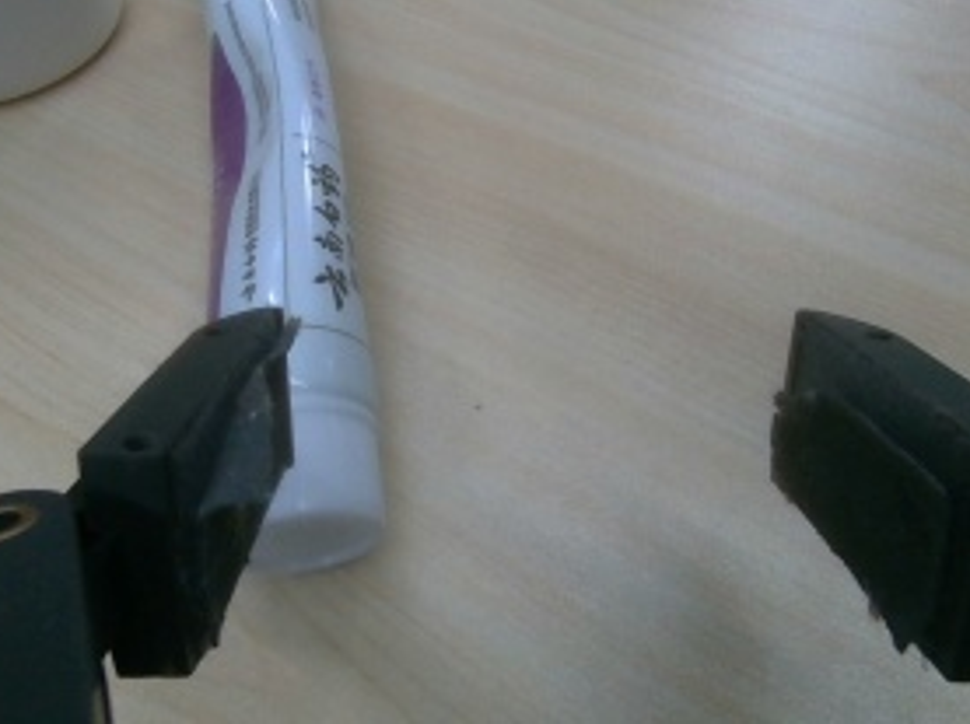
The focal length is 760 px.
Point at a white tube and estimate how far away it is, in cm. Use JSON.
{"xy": [281, 236], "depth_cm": 13.4}
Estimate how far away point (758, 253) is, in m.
0.16
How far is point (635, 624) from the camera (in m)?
0.12
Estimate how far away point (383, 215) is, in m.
0.18
